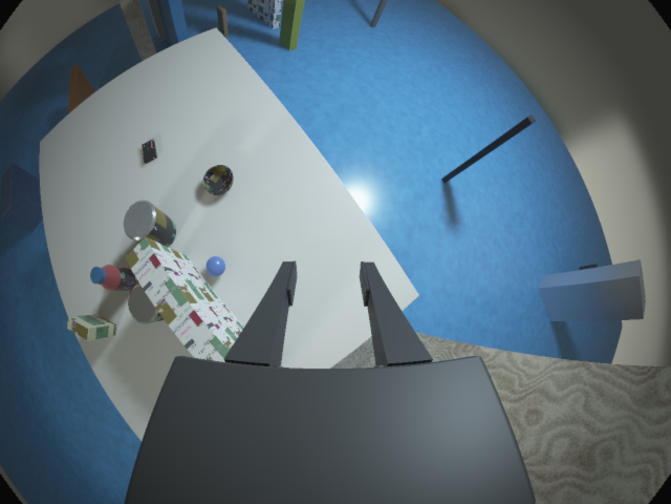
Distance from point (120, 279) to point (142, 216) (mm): 129
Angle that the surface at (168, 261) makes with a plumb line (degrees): 0
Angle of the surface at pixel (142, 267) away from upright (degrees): 90
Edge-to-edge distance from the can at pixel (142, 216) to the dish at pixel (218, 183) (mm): 97
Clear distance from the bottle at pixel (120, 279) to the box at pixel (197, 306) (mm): 87
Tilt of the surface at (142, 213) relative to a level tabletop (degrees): 0
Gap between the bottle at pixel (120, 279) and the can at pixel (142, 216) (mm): 66
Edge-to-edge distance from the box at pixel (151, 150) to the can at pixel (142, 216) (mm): 155
